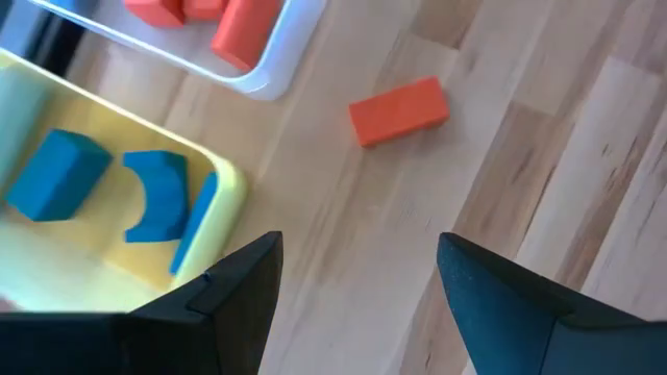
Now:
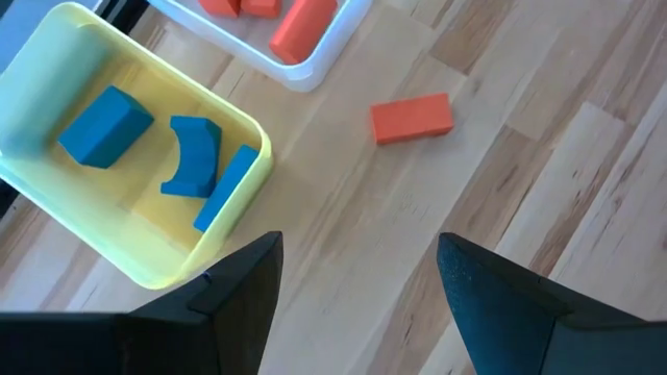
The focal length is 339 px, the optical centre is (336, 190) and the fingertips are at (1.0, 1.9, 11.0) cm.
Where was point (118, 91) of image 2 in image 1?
[63, 133]
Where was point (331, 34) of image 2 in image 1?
[284, 29]
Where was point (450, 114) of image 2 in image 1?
[444, 100]
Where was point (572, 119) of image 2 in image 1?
[595, 82]
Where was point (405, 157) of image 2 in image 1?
[398, 157]
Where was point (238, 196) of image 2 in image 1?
[207, 232]
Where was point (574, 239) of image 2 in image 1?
[614, 228]
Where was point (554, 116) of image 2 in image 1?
[572, 82]
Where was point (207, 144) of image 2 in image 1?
[171, 178]
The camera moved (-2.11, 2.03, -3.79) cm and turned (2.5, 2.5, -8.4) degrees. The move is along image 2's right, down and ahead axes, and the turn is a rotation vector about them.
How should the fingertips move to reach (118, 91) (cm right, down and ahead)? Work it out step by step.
Match in image 1: (63, 133)
Lens distortion: small
With the camera's turn undone = (63, 133) rotated by (-2.5, -2.5, 8.4) degrees = (51, 105)
Parallax in x = 51 - 118 = -67 px
Pixels from centre = 51 - 336 = -285 px
Depth = (focal length * move right - pixels from centre * move ahead) / parallax = (339 * (-2.11) - (-285) * (-3.79)) / (-67) = (-715.29 - 1080.15) / (-67) = -1795.44 / (-67) = 26.8 cm
Right of the camera: about -17.4 cm
Down from the camera: about -8.0 cm
From the fingertips = (right, down, depth) - fingertips = (-17.4, -8.0, 26.8) - (1.0, 1.9, 11.0) = (-18.4, -9.9, 15.8) cm
Between the fingers? no
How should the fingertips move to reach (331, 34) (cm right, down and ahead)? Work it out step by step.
Match in image 1: (284, 29)
Lens distortion: small
With the camera's turn undone = (284, 29) rotated by (-2.5, -2.5, 8.4) degrees = (293, 39)
Parallax in x = 293 - 331 = -38 px
Pixels from centre = 293 - 336 = -43 px
Depth = (focal length * move right - pixels from centre * move ahead) / parallax = (339 * (-2.11) - (-43) * (-3.79)) / (-38) = (-715.29 - 162.97) / (-38) = -878.26 / (-38) = 23.1 cm
Right of the camera = (x - centre x) * depth / focal length = (331 - 336) * 23.1 / 339 = -0.3 cm
Down from the camera = (y - centre y) * depth / focal length = (34 - 190) * 23.1 / 339 = -10.6 cm
From the fingertips = (right, down, depth) - fingertips = (-0.3, -10.6, 23.1) - (1.0, 1.9, 11.0) = (-1.3, -12.5, 12.1) cm
Between the fingers? no
